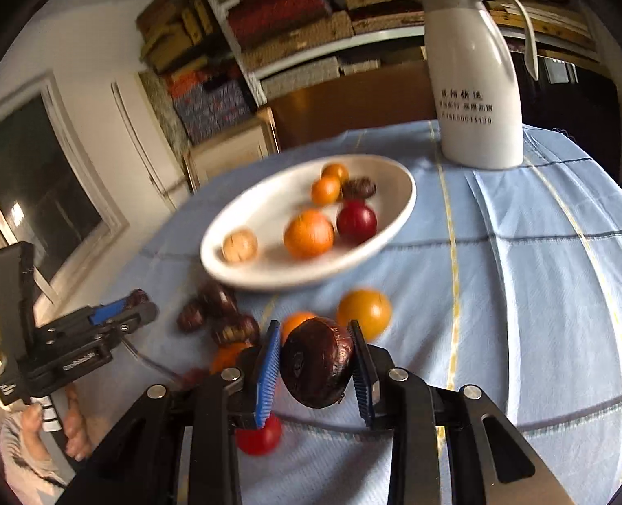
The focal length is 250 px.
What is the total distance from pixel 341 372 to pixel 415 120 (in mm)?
1137

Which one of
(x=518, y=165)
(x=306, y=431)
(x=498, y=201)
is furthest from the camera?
(x=518, y=165)

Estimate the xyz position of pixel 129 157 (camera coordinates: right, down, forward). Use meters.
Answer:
(-1.024, -0.552, 1.071)

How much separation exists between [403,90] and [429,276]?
1.027 meters

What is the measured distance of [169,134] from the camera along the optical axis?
128.3 centimetres

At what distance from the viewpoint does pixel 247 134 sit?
1.153 metres

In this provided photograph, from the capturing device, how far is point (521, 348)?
11.1 centimetres

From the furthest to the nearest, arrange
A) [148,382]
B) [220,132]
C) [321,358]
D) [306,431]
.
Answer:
[220,132]
[148,382]
[306,431]
[321,358]

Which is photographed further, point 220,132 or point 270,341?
point 220,132

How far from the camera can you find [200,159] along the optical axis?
51.82 inches

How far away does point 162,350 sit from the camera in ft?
0.748

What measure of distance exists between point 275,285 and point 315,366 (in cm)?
10.3

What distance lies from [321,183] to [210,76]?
4.978ft

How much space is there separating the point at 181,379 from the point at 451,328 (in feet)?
0.762

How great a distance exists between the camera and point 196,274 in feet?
1.042

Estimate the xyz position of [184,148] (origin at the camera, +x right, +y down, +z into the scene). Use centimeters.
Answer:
(-83.2, -69.3, 139.9)

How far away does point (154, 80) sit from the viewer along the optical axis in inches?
42.54

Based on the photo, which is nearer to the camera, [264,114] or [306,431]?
[306,431]

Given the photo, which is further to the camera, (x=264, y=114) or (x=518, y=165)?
(x=264, y=114)

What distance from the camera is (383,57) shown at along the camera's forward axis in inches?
33.89

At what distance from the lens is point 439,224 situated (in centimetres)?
22.9

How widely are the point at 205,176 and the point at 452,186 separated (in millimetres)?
1410

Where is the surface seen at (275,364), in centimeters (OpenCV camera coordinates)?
(-1.5, 4.5, 9.3)
